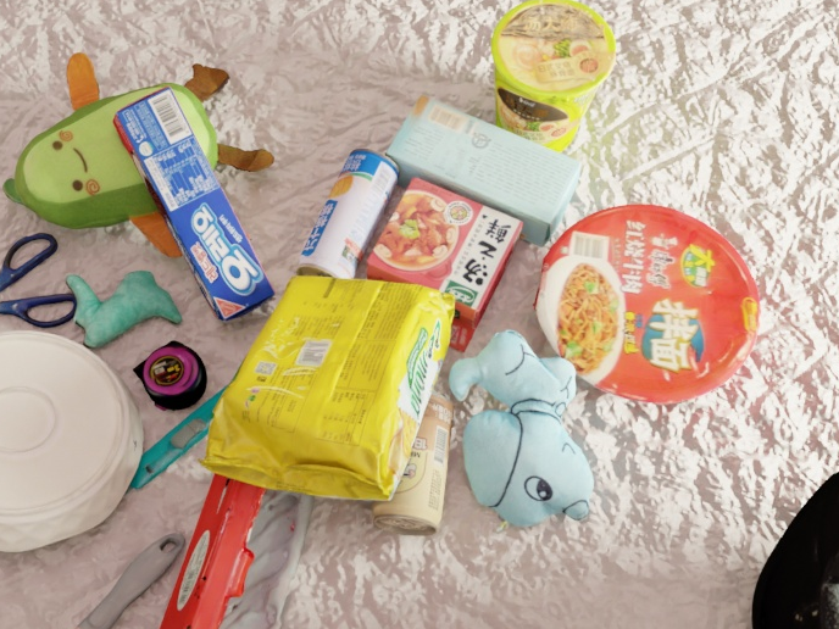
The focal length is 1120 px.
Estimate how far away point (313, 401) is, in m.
0.885
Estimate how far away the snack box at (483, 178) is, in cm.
106.2
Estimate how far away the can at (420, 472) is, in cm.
95.2
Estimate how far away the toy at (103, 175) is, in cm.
105.4
